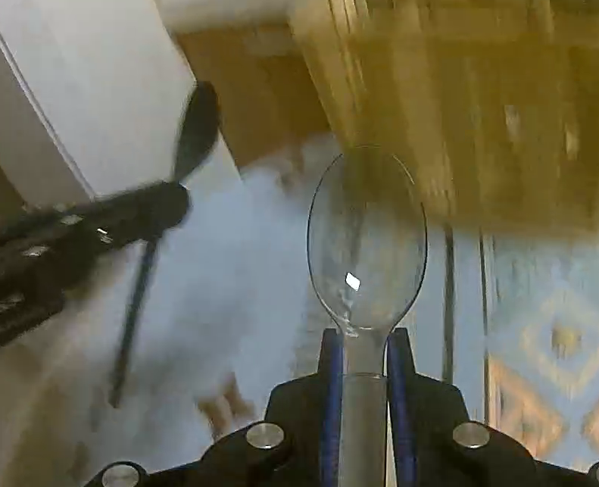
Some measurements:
point x=591, y=364 depth value - 8.3 in.
point x=552, y=74 depth value - 7.6 in.
point x=101, y=151 depth value - 24.3 in.
